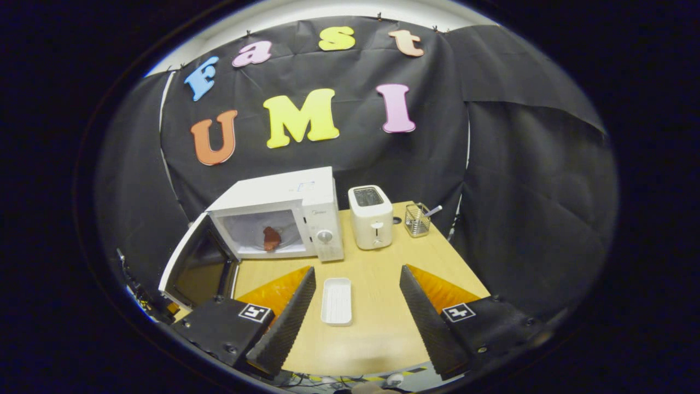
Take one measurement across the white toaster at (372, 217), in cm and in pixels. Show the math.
Physical size ≈ 12.2 cm
Opposite edges: (353, 220), (393, 214)
Apparent size = √((393 − 353)² + (220 − 214)²) = 40 px
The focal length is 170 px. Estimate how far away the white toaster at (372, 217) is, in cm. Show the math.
Depth = focal length × physical size / apparent size = 170 × 12.2 / 40 = 51.9 cm
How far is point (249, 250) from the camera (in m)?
0.518
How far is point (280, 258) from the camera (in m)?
0.540
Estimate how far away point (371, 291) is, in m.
0.409
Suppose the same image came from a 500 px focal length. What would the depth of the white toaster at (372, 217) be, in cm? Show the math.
Depth = focal length × physical size / apparent size = 500 × 12.2 / 40 = 152.5 cm
